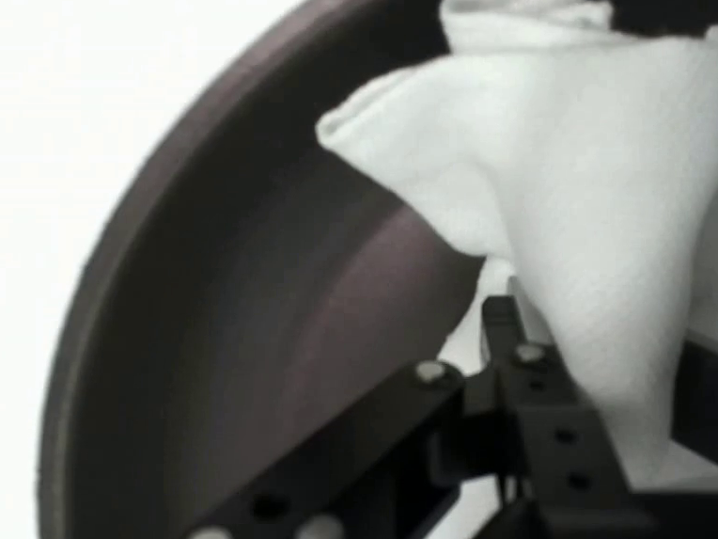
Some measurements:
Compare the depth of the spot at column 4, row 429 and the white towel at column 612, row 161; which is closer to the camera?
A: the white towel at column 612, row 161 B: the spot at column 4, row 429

A: the white towel at column 612, row 161

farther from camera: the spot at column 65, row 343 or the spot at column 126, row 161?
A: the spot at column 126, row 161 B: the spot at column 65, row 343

A: the spot at column 126, row 161

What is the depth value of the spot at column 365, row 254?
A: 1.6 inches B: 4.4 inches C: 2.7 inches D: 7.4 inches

D: 7.4 inches

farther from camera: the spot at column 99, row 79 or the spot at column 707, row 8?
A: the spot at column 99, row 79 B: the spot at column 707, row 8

A: the spot at column 99, row 79

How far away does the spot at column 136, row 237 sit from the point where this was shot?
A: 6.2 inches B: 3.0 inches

A: 6.2 inches

